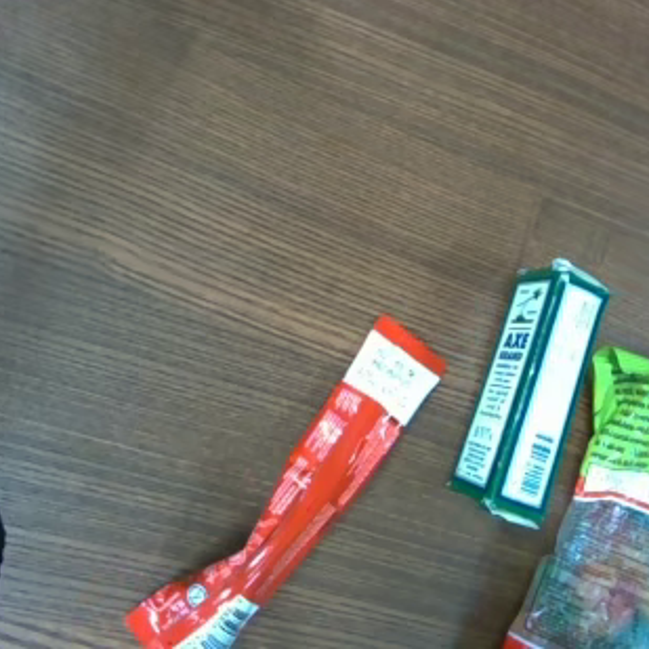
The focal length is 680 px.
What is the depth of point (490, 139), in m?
0.300
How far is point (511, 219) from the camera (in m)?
0.298
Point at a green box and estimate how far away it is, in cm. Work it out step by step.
Position in the image: (505, 471)
Edge pixels: (492, 513), (574, 268)
Span in the image = sqrt((574 - 492)**2 + (513 - 268)**2) = 258 px
True span ~ 9.7 cm
Distance from the camera = focal length * true span / span in the image = 680 * 9.7 / 258 = 25.6 cm
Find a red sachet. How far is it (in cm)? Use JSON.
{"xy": [194, 616], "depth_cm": 23.7}
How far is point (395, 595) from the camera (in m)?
0.266
